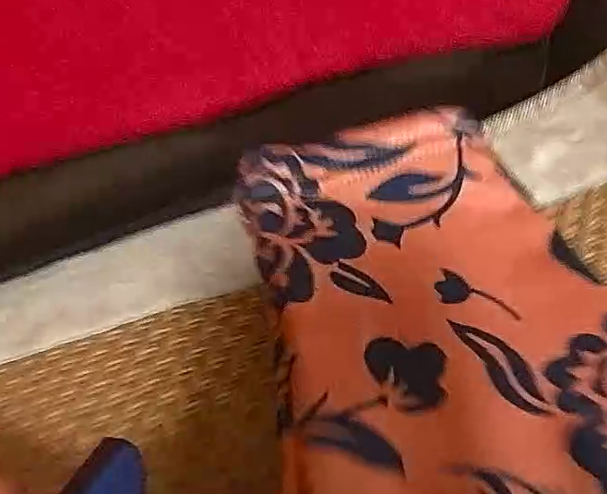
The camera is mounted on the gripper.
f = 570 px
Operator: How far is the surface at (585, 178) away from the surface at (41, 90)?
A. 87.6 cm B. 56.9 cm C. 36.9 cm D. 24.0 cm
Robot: D
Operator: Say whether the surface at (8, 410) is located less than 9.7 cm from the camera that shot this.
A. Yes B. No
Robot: B
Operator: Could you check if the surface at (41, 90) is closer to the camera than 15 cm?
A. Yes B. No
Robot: B
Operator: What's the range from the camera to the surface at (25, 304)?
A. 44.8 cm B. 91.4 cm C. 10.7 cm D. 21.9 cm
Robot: D
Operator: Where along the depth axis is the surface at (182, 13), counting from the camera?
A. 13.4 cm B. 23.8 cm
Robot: B
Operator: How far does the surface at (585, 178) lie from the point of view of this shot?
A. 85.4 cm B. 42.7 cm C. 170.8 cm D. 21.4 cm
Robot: D
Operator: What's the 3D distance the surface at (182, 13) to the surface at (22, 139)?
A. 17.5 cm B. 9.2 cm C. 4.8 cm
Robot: B
